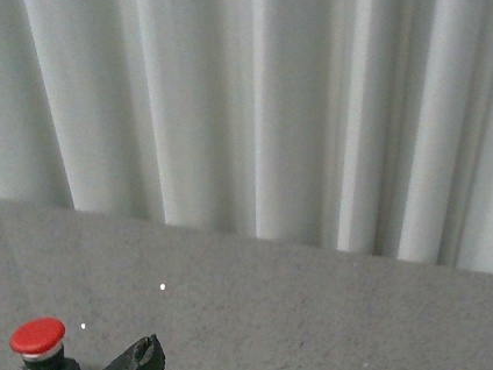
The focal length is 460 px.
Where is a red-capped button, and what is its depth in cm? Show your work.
Pixel: (40, 334)
Opposite edges: (12, 336), (62, 336)
Size in pixels = 62 - 12 = 50 px
Physical size ≈ 3.9 cm
Depth = focal length * physical size / size in pixels = 460 * 3.9 / 50 = 35.9 cm
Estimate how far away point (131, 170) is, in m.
0.70
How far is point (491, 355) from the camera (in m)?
0.47
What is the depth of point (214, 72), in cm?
60.2
